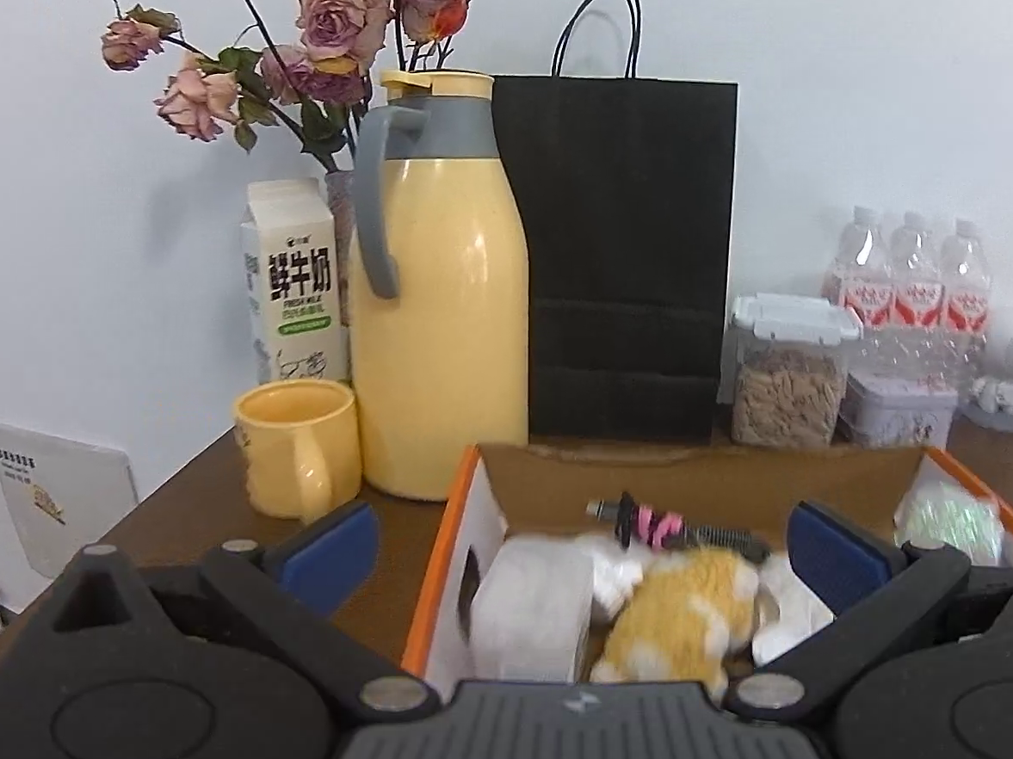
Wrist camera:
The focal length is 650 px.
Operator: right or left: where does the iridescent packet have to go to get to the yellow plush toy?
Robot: left
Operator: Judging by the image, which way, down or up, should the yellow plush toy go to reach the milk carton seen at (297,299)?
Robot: up
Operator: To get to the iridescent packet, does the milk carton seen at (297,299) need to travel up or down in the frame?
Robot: down
